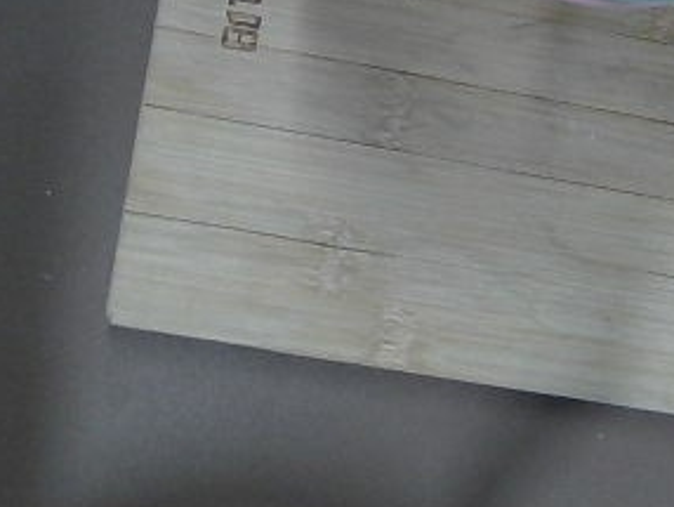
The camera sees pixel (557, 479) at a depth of 35.1 centimetres.
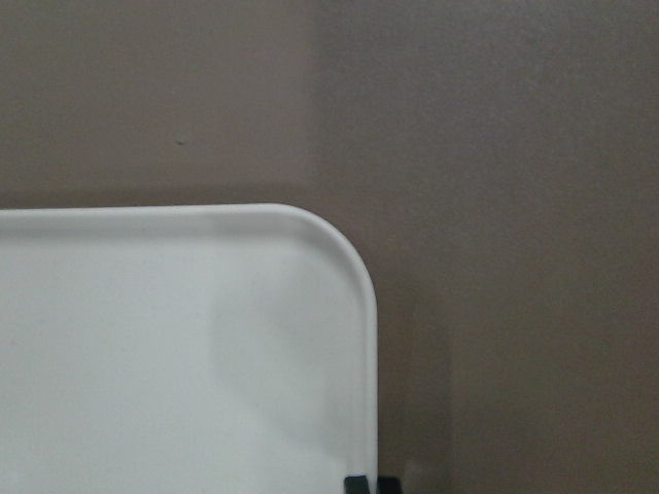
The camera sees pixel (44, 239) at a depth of 17.1 centimetres.
